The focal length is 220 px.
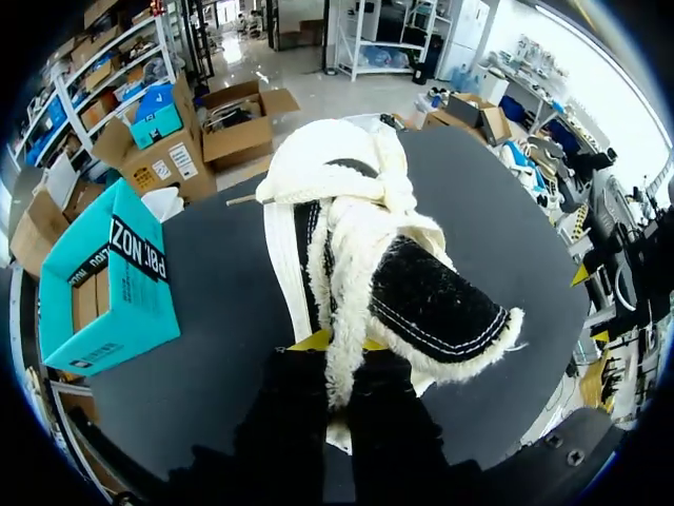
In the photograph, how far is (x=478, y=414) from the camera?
8.35 inches

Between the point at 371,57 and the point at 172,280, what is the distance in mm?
3226

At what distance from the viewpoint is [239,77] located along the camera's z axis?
210.6 cm

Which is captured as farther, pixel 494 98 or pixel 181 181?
pixel 494 98

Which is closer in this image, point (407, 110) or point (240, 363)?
point (240, 363)

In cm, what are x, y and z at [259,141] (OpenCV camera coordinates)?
(-49.0, -65.1, 120.4)

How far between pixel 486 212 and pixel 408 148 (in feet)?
0.736

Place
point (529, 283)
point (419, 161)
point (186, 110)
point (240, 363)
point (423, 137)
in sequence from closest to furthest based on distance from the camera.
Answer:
point (240, 363) → point (529, 283) → point (419, 161) → point (423, 137) → point (186, 110)

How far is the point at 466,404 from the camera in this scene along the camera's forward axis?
223mm

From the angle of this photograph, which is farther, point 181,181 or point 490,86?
point 490,86

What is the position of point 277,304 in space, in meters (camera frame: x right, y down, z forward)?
(-0.084, 0.077, 0.289)

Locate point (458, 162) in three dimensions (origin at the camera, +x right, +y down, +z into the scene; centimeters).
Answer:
(28.6, -20.2, 45.1)

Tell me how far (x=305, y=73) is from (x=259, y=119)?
6.731 ft

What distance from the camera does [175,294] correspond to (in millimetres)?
282

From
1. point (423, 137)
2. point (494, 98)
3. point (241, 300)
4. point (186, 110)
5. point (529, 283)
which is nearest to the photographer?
point (241, 300)

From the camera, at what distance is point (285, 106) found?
1.312 metres

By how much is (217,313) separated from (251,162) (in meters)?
1.487

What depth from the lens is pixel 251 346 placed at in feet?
0.852

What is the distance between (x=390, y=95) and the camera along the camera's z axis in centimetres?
215.8

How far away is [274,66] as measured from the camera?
231.6cm

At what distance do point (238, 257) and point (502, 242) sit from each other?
47.8 cm

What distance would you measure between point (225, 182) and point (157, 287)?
4.509 feet

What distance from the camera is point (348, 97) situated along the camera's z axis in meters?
2.053
